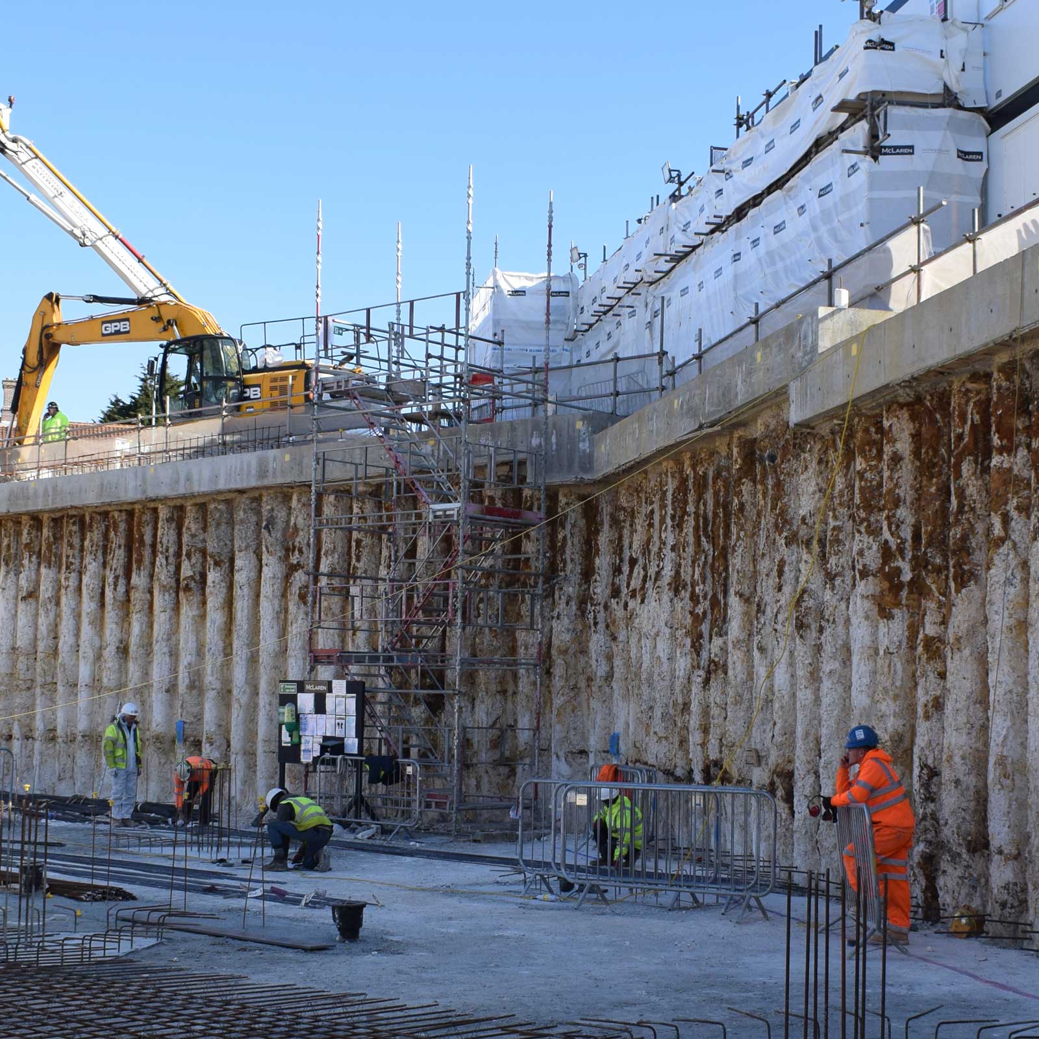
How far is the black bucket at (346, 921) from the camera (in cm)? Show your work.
Edges: (348, 901), (348, 941)
Actual span ≈ 28.2 cm
Apparent span = 941 − 901 = 40 px
Focal length ≈ 1440 px
Depth = focal length × actual span ÷ apparent span = 1440 × 28.2 ÷ 40 = 1015.2 cm
